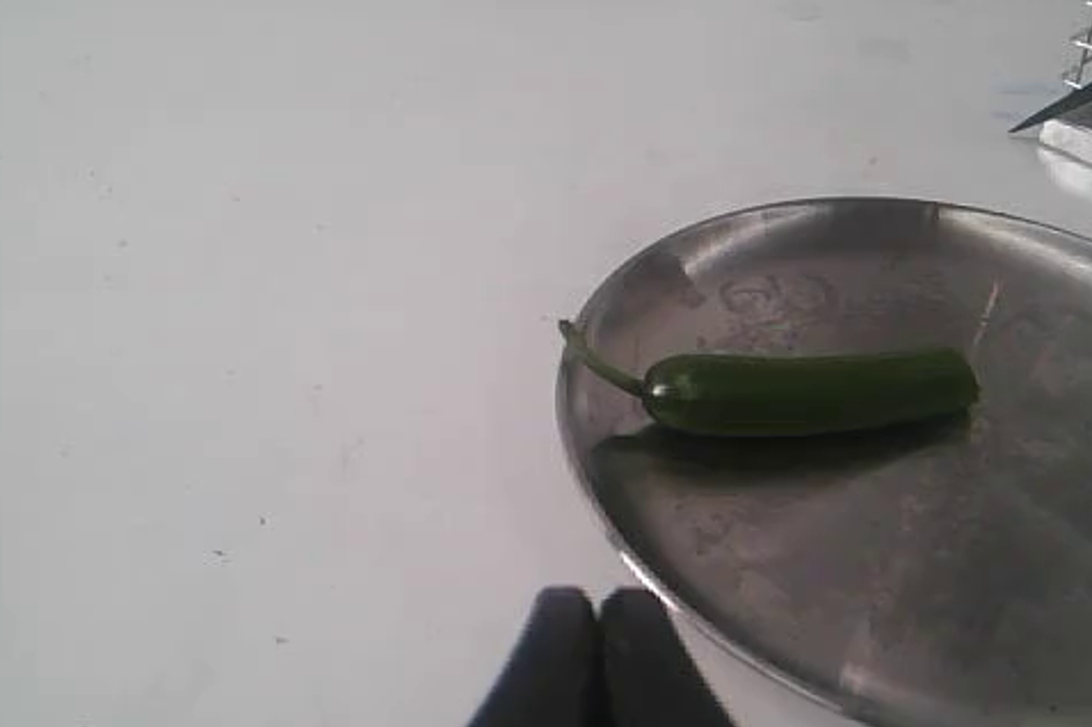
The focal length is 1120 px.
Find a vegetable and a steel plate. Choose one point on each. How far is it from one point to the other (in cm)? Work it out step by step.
Vegetable: pixel (814, 389), depth ≈ 35.8 cm
Steel plate: pixel (1045, 629), depth ≈ 31.1 cm
Offset across the image ≈ 8.4 cm
Depth offset = 35.8 - 31.1 = 4.7 cm
Total distance = √(offset across the image² + depth offset²) = √(8.4² + 4.7²) = 9.6 cm
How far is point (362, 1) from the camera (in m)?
0.68
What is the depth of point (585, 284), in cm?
43.2
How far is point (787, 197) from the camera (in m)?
0.49
